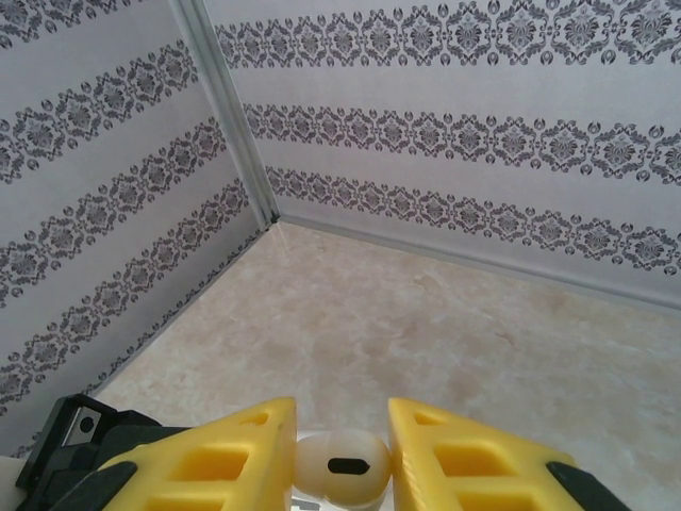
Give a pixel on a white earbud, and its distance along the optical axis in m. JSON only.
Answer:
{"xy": [341, 465], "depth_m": 0.088}

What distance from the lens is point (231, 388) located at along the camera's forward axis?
1.965 feet

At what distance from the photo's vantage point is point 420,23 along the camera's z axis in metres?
0.517

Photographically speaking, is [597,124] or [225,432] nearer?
[225,432]

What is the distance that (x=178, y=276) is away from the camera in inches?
31.51

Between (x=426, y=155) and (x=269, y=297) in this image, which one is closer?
(x=426, y=155)

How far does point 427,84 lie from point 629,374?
44.3 centimetres

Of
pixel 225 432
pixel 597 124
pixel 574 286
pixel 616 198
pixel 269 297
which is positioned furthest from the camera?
pixel 269 297

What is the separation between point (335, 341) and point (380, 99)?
364 mm

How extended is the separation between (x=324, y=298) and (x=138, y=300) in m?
0.335

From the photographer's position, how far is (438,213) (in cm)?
69.5

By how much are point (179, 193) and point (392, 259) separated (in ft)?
1.323

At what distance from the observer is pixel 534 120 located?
0.516m

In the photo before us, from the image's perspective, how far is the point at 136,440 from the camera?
0.144 metres

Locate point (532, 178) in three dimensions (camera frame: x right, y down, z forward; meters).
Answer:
(0.261, -0.111, 0.566)

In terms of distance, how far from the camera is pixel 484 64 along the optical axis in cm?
50.6

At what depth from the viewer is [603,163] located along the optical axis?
50.3 cm

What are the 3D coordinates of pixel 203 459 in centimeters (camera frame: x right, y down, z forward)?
(-2.4, 3.4, 7.2)
